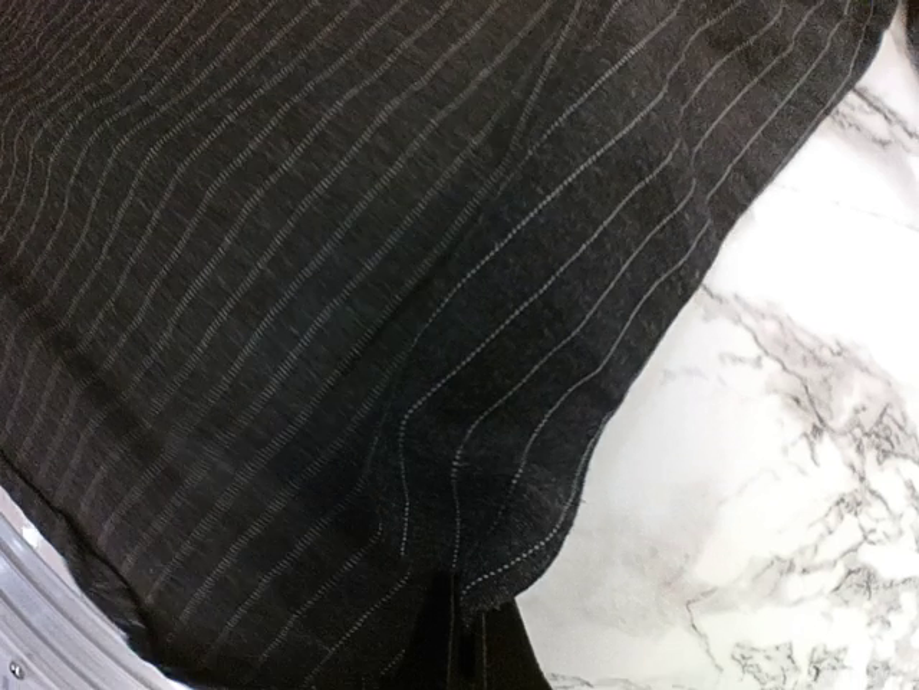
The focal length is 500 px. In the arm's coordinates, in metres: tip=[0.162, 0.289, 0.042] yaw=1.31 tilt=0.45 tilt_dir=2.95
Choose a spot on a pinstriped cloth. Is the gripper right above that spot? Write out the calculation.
Pinstriped cloth: pixel (349, 262)
Where the gripper would land: (453, 591)
Error right in the image ≈ -0.025 m
Error up in the image ≈ 0.071 m
Image right, in the arm's axes = (cos(yaw), sin(yaw)) = (cos(1.31), sin(1.31)) = (0.258, 0.966)
Image up, in the arm's axes = (-sin(yaw), cos(yaw)) = (-0.966, 0.258)
Move = error right × image right + error up × image up = -0.025 × (0.258, 0.966) + 0.071 × (-0.966, 0.258) = (-0.075, -0.006) m
Target = tip + move = (0.162, 0.289) + (-0.075, -0.006) = (0.087, 0.283) m
Distance to move = √((-0.075)² + (-0.006)²) = 0.075 m
Lined up (within 0.02 m)? 0.075 ≥ 0.02, so no
